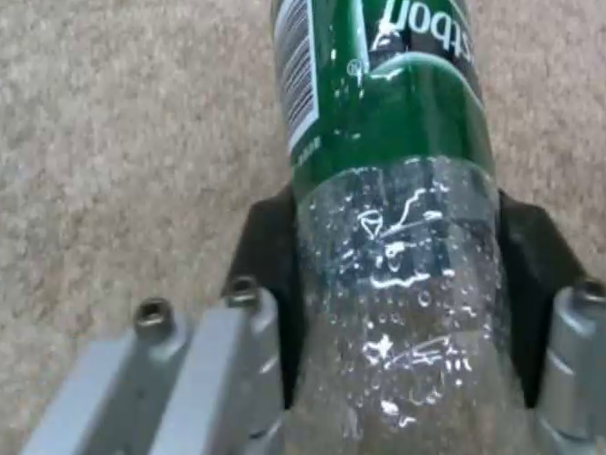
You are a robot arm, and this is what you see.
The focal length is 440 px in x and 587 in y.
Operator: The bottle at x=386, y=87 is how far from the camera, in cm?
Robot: 9cm
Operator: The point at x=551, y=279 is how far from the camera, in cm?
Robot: 8cm
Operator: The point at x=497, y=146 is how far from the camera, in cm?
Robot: 15cm
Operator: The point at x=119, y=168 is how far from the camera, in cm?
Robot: 16cm
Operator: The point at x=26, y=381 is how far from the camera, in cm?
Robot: 13cm
